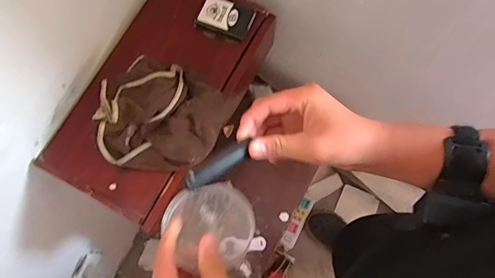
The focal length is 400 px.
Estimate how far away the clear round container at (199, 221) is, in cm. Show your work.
Edge pixels: (161, 226), (256, 226)
Actual span ≈ 9.2 cm
Apparent span = 256 − 161 = 95 px
Distance = focal length × actual span ÷ apparent span = 400 × 9.2 ÷ 95 = 38.7 cm
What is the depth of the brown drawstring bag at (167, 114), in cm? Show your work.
Edge pixels: (98, 92), (215, 146)
Actual span ≈ 19.7 cm
Apparent span = √((215 − 98)² + (146 − 92)²) = 129 px
Distance = focal length × actual span ÷ apparent span = 400 × 19.7 ÷ 129 = 61.1 cm
